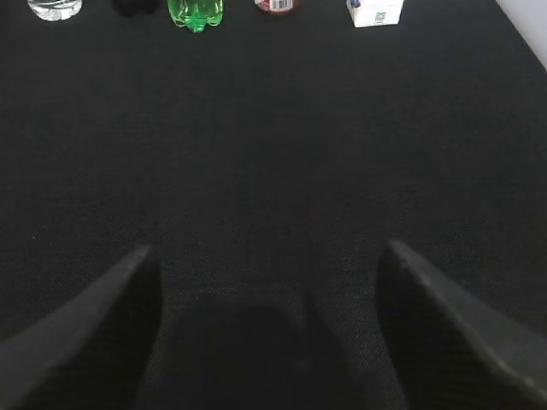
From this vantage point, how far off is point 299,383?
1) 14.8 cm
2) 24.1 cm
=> 2
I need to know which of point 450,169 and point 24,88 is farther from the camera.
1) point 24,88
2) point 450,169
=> 1
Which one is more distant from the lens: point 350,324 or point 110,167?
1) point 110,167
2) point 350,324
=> 1
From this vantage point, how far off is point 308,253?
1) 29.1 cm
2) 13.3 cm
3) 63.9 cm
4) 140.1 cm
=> 1
